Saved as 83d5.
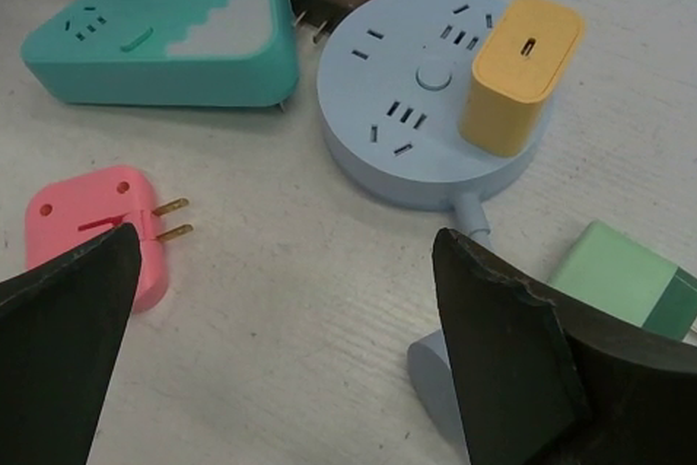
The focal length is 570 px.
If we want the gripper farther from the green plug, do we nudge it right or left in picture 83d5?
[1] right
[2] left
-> 2
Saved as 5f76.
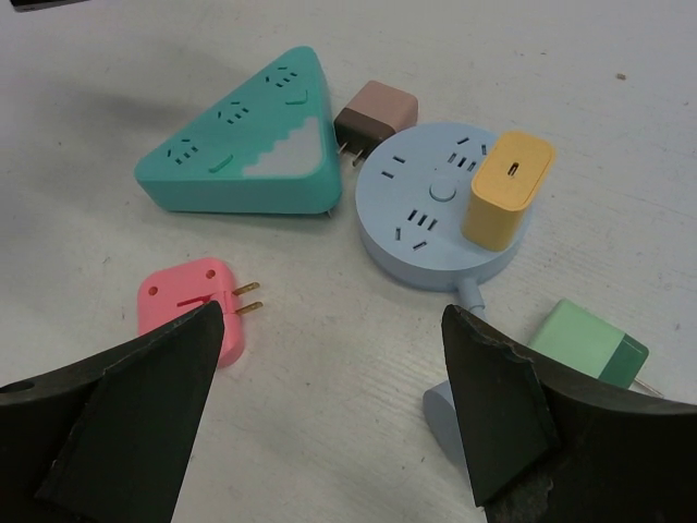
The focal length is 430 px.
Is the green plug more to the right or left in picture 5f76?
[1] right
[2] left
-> 1
